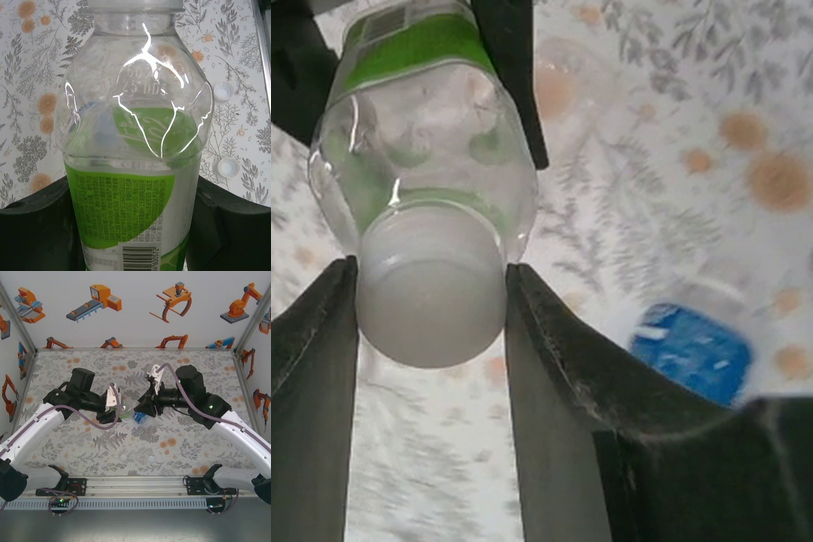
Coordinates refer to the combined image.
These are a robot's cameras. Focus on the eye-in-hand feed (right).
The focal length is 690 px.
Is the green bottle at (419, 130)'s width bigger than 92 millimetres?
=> No
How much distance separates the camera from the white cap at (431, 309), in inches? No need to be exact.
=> ~6 inches
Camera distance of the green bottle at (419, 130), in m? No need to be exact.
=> ~0.17 metres
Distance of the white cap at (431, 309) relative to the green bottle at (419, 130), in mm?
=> ~50 millimetres
